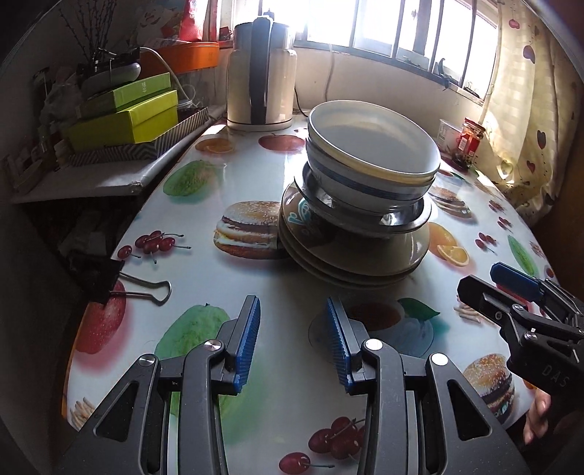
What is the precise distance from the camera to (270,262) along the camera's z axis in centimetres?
19.5

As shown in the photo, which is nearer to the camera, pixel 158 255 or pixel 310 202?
pixel 310 202

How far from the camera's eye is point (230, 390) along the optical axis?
0.064m

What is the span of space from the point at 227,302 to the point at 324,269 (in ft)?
0.260

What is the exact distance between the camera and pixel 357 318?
0.540 ft

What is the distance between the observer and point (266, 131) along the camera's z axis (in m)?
0.405

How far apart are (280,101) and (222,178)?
228mm

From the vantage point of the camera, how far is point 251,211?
0.238 metres

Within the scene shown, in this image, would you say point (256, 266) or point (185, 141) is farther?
point (185, 141)

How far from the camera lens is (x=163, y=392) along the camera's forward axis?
0.197 feet

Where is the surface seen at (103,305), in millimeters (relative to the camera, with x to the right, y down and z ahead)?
(-171, 55, 146)

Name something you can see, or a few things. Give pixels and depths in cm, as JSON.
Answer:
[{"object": "steel bowl", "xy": [365, 219], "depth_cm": 15.4}, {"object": "table", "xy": [204, 270], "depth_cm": 18.4}, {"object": "white bowl", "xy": [372, 150], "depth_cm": 18.9}]

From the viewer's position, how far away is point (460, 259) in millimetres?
215

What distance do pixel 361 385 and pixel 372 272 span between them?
4.20 inches

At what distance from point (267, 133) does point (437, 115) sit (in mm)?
615

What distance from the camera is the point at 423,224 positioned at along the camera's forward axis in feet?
0.518

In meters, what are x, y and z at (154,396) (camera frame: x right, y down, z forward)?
(-0.045, 0.050, 0.051)

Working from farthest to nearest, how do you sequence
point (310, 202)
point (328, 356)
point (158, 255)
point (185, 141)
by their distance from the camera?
point (185, 141)
point (158, 255)
point (310, 202)
point (328, 356)
